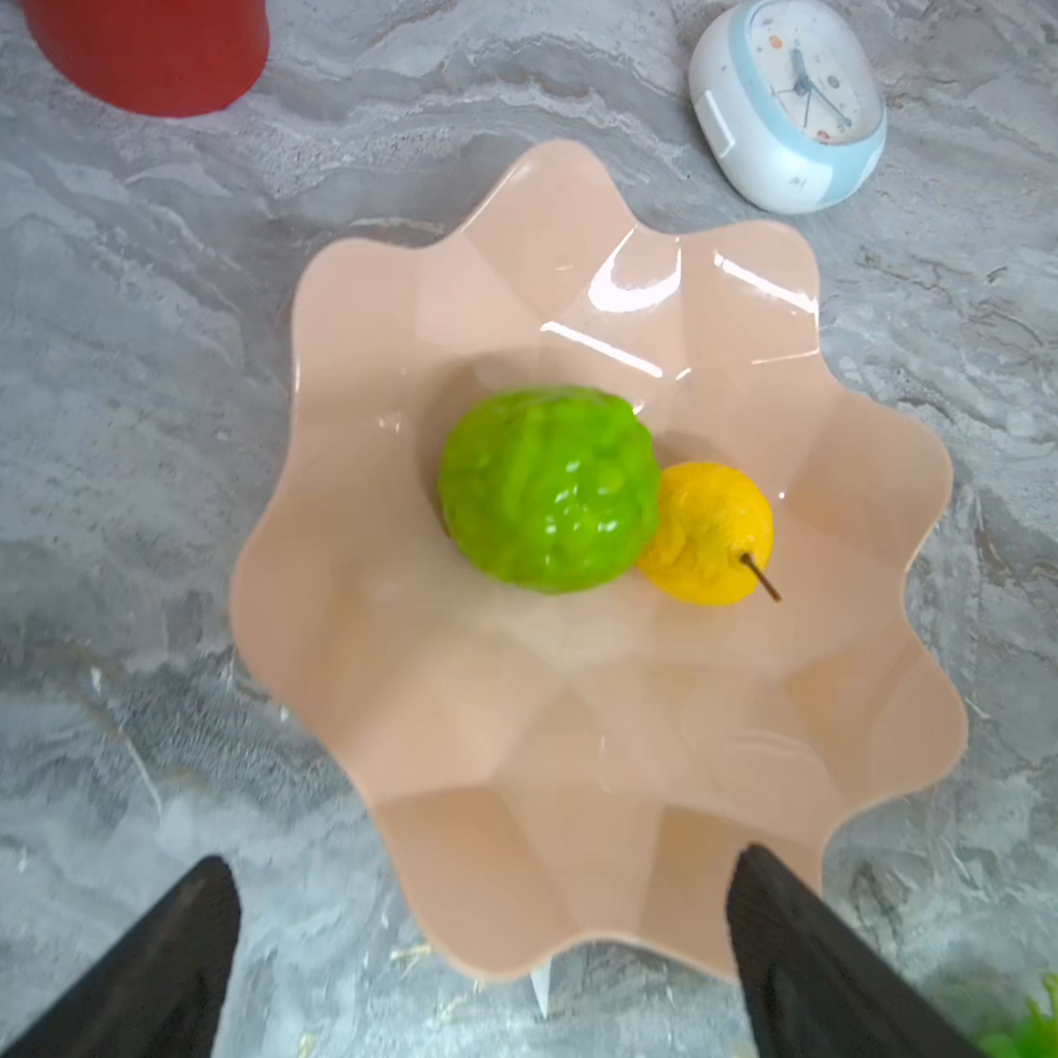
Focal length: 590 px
For the yellow fruit at (713,509) versus the bumpy lime-green ball at (548,468), closer to the camera is the bumpy lime-green ball.
From the image, the width of the bumpy lime-green ball at (548,468) is estimated at 7.1 centimetres.
The estimated depth of the white clock at (784,85) from the camera is 29.1 centimetres.
